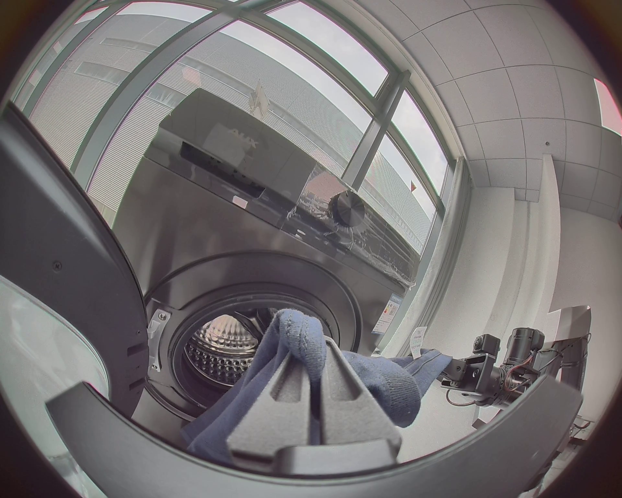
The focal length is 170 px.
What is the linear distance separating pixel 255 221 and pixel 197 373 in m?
0.360

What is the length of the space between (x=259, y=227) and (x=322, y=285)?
0.479 feet

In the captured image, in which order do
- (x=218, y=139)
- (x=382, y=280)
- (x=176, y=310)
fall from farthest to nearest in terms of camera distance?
(x=382, y=280) > (x=176, y=310) > (x=218, y=139)

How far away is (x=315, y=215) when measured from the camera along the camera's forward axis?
24.0 centimetres

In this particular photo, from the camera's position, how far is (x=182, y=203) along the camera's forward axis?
172mm

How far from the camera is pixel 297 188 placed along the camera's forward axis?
224mm

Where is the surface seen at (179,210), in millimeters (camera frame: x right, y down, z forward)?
(-162, -48, 173)

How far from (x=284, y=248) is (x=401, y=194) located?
1.632 m

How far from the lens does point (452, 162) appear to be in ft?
5.939

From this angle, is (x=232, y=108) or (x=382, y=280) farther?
(x=382, y=280)

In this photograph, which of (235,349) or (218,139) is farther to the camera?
(235,349)

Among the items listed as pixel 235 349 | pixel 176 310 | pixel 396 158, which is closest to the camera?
pixel 176 310

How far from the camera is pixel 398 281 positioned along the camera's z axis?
0.367 meters

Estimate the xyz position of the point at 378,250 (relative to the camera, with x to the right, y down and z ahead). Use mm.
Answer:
(131, 4, 314)

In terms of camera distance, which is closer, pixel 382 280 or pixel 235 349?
pixel 382 280

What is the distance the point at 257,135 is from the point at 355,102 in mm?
1452

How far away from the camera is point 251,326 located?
1.754 ft

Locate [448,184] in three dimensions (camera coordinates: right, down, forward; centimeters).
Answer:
(186.3, -86.9, 179.3)

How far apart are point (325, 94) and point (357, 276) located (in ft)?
4.580

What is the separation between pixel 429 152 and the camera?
1584mm

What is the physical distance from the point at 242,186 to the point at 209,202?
0.046 metres

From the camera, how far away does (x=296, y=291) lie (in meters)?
0.273

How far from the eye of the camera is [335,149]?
113.6 centimetres
